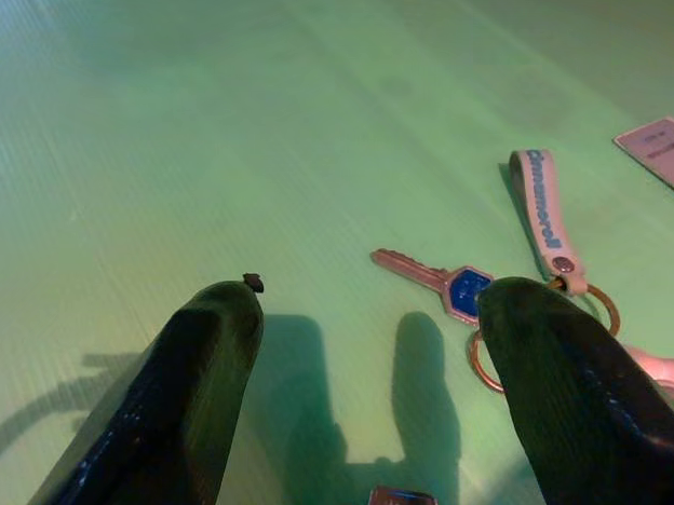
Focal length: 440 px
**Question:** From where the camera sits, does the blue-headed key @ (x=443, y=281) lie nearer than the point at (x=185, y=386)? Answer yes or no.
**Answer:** no

